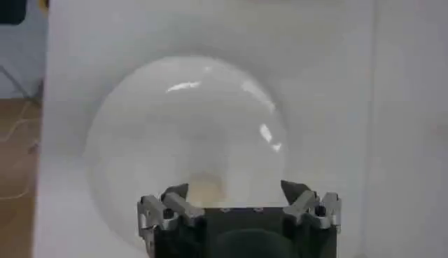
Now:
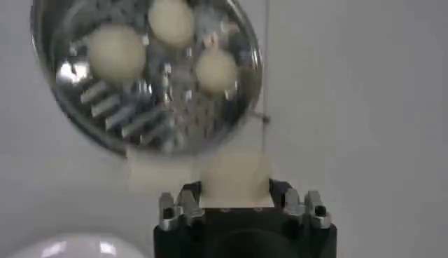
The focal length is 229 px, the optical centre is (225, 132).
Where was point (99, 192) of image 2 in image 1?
[210, 27]
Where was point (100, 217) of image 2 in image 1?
[213, 53]
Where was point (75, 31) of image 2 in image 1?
out of view
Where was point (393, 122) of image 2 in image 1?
out of view
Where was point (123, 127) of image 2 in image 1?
out of view
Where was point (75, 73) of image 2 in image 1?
out of view
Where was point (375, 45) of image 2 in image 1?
out of view
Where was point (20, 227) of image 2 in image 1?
[143, 51]
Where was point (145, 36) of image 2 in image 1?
out of view
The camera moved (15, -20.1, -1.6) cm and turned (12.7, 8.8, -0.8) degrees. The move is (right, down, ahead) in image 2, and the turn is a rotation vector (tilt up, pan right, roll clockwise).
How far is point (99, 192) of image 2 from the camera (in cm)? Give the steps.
In image 1: (210, 27)
Lens distortion: small
With the camera's turn undone = (210, 27) rotated by (-12.7, -8.8, 0.8) degrees = (177, 82)
Disparity in y = 82 - 192 = -110 px
Pixels from centre = 82 - 132 = -50 px
Depth = (focal length * move down - pixels from centre * move ahead) / disparity = (229 * (-20.1) - (-50) * (-1.6)) / (-110) = (-4602.9 - 80) / (-110) = -4682.9 / (-110) = 42.6 cm
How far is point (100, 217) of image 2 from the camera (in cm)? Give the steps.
In image 1: (213, 53)
Lens distortion: small
With the camera's turn undone = (213, 53) rotated by (-12.7, -8.8, 0.8) degrees = (179, 105)
Disparity in y = 105 - 217 = -112 px
Pixels from centre = 105 - 132 = -27 px
Depth = (focal length * move down - pixels from centre * move ahead) / disparity = (229 * (-20.1) - (-27) * (-1.6)) / (-112) = (-4602.9 - 43.2) / (-112) = -4646.1 / (-112) = 41.5 cm
